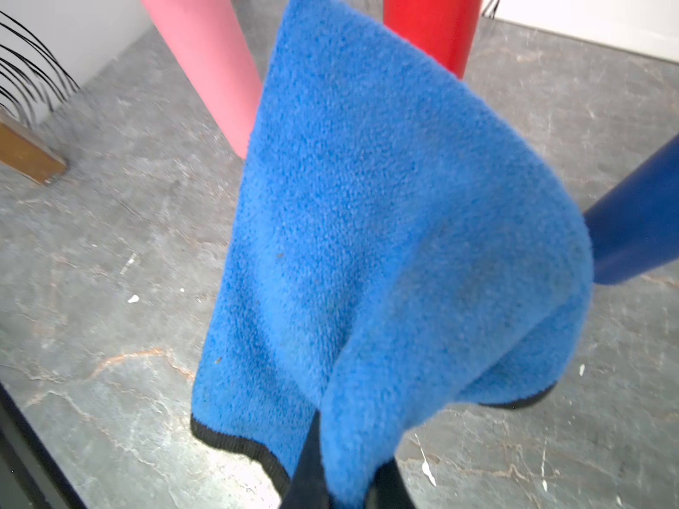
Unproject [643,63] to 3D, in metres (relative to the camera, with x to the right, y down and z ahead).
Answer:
(0.379, -0.222, 0.345)

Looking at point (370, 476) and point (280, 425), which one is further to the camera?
point (280, 425)

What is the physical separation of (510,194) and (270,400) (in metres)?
0.104

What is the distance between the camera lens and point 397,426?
0.063 meters

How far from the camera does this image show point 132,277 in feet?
1.085

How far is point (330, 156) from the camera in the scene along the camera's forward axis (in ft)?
0.298

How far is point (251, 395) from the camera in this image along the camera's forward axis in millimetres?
111

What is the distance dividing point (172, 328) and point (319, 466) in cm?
29.1

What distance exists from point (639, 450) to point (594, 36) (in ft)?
1.570

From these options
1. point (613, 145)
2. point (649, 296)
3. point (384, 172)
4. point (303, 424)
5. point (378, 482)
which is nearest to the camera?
point (378, 482)

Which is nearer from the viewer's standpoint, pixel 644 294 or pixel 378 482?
pixel 378 482

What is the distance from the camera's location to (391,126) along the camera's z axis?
0.274ft

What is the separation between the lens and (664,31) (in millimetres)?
352

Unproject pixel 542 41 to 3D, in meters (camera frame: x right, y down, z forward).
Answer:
(0.278, -0.272, 0.382)

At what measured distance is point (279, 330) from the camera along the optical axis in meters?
0.104

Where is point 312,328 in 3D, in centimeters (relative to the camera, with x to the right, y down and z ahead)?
(-0.9, 2.3, 9.4)

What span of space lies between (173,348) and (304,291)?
0.861 ft

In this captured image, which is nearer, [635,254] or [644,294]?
[635,254]

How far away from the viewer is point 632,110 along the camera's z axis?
322 millimetres

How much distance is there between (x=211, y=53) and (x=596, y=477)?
0.436 metres

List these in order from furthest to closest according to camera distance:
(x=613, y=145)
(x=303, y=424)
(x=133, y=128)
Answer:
(x=133, y=128)
(x=613, y=145)
(x=303, y=424)

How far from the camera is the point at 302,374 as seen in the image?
0.320 ft

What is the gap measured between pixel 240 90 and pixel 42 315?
0.324 metres
